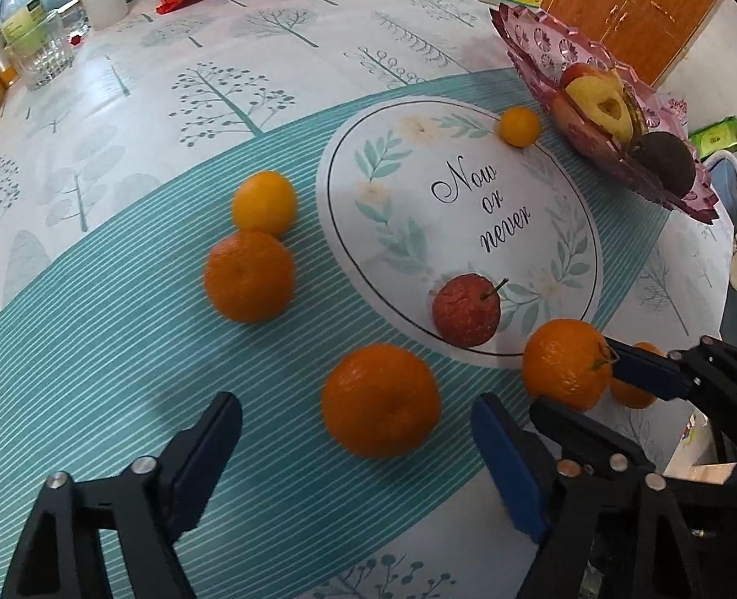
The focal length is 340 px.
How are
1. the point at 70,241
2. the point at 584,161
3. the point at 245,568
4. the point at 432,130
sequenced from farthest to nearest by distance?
the point at 584,161 → the point at 432,130 → the point at 70,241 → the point at 245,568

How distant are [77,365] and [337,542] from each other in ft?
0.522

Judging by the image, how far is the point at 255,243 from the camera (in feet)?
0.432

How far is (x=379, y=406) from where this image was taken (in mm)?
114

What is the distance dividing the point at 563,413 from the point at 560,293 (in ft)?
0.330

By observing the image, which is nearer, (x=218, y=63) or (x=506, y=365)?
(x=506, y=365)

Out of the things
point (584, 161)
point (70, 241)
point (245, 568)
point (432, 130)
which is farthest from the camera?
point (584, 161)

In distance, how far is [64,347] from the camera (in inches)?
5.05

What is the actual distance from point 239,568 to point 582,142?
32.6 centimetres

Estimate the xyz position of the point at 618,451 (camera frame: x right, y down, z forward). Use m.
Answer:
(0.086, 0.051, 0.084)

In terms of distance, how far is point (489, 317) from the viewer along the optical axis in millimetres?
144

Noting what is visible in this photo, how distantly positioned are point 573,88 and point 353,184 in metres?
0.206

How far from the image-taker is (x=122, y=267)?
14.9cm

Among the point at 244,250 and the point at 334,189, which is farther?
the point at 334,189

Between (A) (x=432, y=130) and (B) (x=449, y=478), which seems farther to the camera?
(A) (x=432, y=130)

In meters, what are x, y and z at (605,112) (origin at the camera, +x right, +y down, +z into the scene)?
(0.193, -0.151, 0.193)

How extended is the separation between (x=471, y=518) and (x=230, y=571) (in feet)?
0.390

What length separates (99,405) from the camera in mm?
124

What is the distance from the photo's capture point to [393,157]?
19.9 centimetres

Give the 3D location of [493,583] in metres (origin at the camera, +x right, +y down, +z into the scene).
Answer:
(0.069, 0.150, 0.123)

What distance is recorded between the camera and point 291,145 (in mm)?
191

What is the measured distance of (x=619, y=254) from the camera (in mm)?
211

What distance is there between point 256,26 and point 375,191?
0.819 ft
